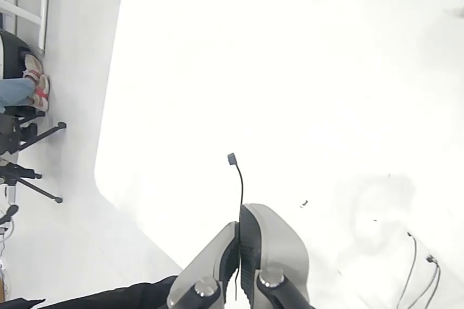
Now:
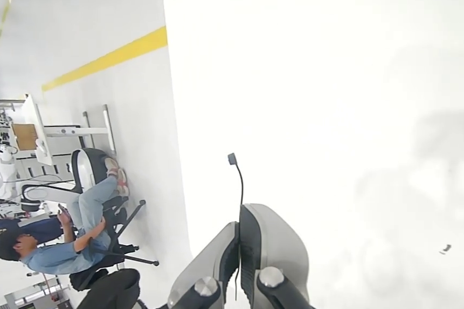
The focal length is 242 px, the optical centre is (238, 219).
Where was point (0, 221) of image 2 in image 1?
out of view
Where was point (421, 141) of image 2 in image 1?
[314, 109]
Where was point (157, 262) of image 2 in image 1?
[60, 199]
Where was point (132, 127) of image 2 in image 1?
[75, 31]
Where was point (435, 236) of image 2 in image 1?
[300, 192]
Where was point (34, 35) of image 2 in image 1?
out of view
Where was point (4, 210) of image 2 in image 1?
out of view
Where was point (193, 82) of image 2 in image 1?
out of view
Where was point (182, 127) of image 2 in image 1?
[123, 27]
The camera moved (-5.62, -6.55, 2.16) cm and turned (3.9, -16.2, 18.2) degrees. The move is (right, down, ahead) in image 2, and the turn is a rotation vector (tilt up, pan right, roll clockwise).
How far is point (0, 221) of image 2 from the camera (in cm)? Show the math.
In image 1: out of view, so can't triangulate
Depth ≈ 221.2 cm
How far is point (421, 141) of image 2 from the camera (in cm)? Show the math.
In image 1: (314, 109)
Lens distortion: small
With the camera's turn undone = (314, 109) rotated by (-3.9, 16.2, -18.2) degrees = (352, 86)
Disparity in x = 352 - 421 = -69 px
Pixels from centre = 352 - 238 = 114 px
Depth = (focal length * move right - pixels from centre * move ahead) / disparity = (242 * (-5.62) - 114 * 2.16) / (-69) = (-1360.04 - 246.24) / (-69) = -1606.28 / (-69) = 23.3 cm
